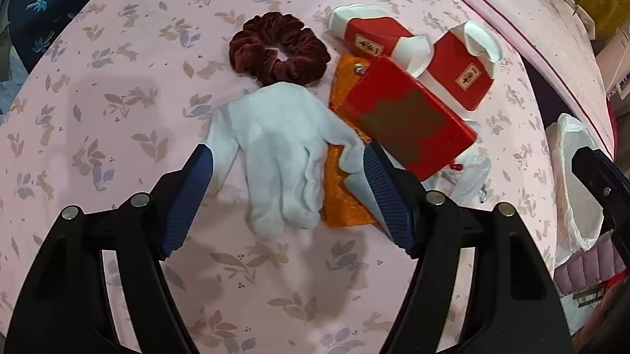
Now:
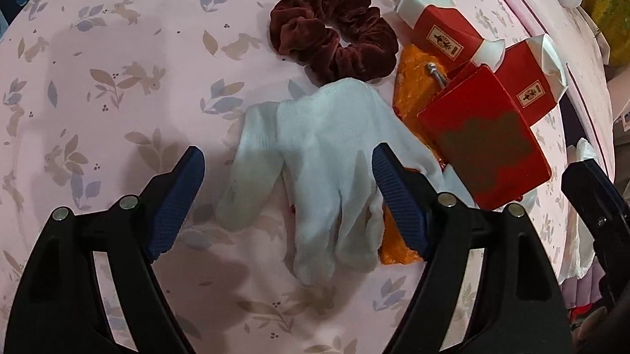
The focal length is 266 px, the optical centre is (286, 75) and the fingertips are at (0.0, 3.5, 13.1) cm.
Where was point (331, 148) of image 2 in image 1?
[269, 131]
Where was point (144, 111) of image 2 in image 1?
[144, 119]
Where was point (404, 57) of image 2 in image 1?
[339, 63]
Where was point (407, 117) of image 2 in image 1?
[338, 108]
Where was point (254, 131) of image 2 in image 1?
[217, 125]
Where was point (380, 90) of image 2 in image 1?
[318, 90]
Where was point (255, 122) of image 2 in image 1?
[218, 119]
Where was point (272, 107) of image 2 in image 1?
[226, 106]
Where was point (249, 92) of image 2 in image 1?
[216, 101]
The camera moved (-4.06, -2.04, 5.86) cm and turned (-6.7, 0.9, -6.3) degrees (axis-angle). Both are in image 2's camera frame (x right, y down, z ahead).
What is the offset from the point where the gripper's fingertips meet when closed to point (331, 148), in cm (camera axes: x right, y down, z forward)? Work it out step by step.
In image 1: (269, 131)
Lens distortion: small
With the camera's turn undone = (269, 131) rotated by (6.7, -0.9, 6.3) degrees = (261, 97)
Disparity in x = 261 - 331 = -70 px
Pixels from centre = 261 - 286 = -25 px
Depth = (focal length · move right - pixels from centre · move ahead) / disparity = (266 · (-4.06) - (-25) · 5.86) / (-70) = (-1079.96 - (-146.5)) / (-70) = -933.46 / (-70) = 13.3 cm
Right of the camera ≈ 2.4 cm
Down from the camera ≈ 3.8 cm
Offset = (right, down, depth) - fingertips = (2.4, 3.8, 13.3) - (0.0, 3.5, 13.1) = (2.4, 0.3, 0.2) cm
Would the fingertips close on that exact spot? maybe
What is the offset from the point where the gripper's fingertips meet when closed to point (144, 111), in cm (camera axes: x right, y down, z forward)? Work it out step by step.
In image 1: (144, 119)
Lens distortion: large, but it has little effect on this depth
With the camera's turn undone = (144, 119) rotated by (6.7, -0.9, 6.3) degrees = (138, 72)
Disparity in y = 72 - 111 = -39 px
Pixels from centre = 72 - 75 = -3 px
Depth = (focal length · move down - pixels from centre · move ahead) / disparity = (266 · (-2.04) - (-3) · 5.86) / (-39) = (-542.64 - (-17.58)) / (-39) = -525.06 / (-39) = 13.5 cm
Right of the camera ≈ -8.1 cm
Down from the camera ≈ 2.1 cm
Offset = (right, down, depth) - fingertips = (-8.1, 2.1, 13.5) - (0.0, 3.5, 13.1) = (-8.1, -1.4, 0.4) cm
Would the fingertips close on that exact spot? no
